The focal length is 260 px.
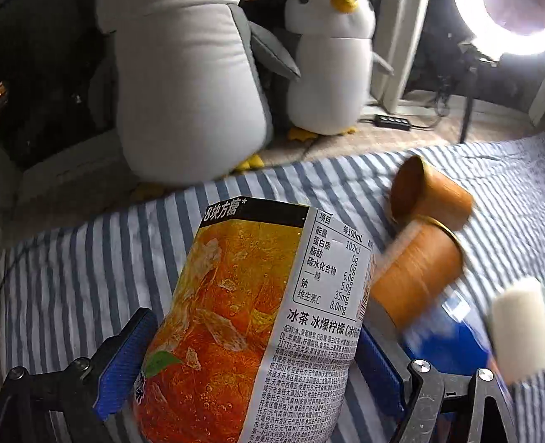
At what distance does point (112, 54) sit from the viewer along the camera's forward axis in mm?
152

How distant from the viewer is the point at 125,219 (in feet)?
0.742

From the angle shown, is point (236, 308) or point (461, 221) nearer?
point (236, 308)

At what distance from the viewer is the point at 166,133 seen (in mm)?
198

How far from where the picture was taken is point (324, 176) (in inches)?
10.50

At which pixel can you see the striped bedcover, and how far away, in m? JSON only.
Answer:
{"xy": [83, 271], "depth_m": 0.194}

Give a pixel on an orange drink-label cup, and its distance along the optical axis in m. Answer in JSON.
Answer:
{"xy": [250, 338], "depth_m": 0.067}

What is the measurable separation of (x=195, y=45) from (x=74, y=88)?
22.5 centimetres

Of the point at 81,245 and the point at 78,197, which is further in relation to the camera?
the point at 78,197

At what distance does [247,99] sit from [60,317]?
26.4 centimetres

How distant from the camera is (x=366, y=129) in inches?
14.23

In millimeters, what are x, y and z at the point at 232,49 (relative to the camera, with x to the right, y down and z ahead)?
(-27, -132, 163)

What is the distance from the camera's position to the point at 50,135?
0.262m

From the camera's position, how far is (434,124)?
1.212 ft

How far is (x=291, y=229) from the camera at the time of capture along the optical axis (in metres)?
0.082

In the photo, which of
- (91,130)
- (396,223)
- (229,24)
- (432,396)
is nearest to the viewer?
(432,396)

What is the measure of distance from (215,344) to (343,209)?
207 mm

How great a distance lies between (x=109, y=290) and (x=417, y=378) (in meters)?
0.230

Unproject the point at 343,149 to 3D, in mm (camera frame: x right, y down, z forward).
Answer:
(98, -98, 332)
